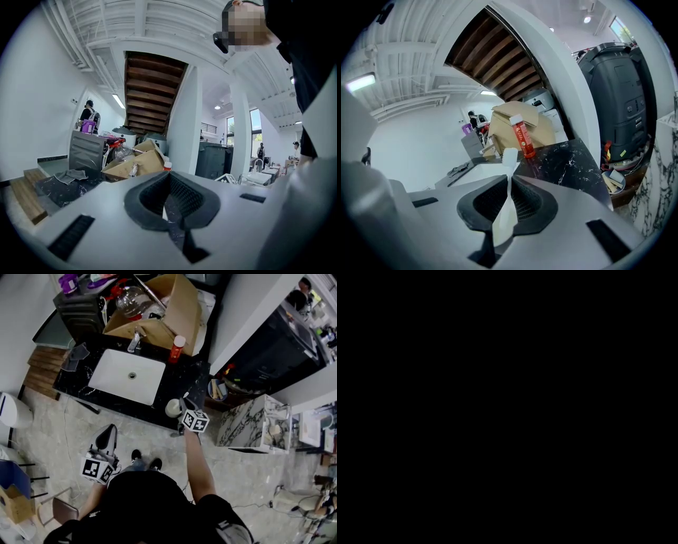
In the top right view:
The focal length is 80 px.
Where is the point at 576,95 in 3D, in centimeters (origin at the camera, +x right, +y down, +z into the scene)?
(43.8, -25.6, 39.7)

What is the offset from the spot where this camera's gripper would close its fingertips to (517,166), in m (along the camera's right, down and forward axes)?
(0.042, 0.093, 0.245)

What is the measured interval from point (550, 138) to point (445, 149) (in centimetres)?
249.5

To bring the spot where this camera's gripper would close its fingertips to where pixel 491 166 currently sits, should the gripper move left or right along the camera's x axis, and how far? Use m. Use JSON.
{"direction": "left", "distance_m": 0.103}

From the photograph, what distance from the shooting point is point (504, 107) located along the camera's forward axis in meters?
0.473

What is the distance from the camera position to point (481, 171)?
18.14 inches

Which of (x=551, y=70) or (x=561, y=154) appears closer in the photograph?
(x=561, y=154)

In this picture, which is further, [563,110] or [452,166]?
[452,166]

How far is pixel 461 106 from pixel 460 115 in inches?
13.84

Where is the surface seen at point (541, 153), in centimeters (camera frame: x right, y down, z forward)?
(14.9, 8.8, 35.9)

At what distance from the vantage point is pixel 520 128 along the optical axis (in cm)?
34.4

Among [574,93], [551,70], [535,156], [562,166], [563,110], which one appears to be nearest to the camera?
[562,166]

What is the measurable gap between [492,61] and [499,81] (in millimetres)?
475

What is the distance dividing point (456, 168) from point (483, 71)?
1907mm

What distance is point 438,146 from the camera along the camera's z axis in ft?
5.629

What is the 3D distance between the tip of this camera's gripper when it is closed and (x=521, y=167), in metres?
0.240

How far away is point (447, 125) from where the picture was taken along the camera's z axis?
202.5 cm

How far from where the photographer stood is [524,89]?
204.9 centimetres

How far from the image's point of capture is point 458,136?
7.276 feet

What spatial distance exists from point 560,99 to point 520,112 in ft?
4.296

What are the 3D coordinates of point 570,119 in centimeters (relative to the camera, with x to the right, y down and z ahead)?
(89.3, -22.6, 99.4)

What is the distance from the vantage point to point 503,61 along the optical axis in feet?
4.164

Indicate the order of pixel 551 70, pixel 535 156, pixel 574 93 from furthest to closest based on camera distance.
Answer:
pixel 551 70
pixel 574 93
pixel 535 156

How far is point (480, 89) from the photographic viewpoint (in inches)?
97.89

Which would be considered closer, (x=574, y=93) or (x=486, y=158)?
(x=574, y=93)

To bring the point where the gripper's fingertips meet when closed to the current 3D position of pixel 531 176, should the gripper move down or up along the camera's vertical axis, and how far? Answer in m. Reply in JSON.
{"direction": "down", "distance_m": 0.088}

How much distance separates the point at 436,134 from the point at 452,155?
0.747 meters
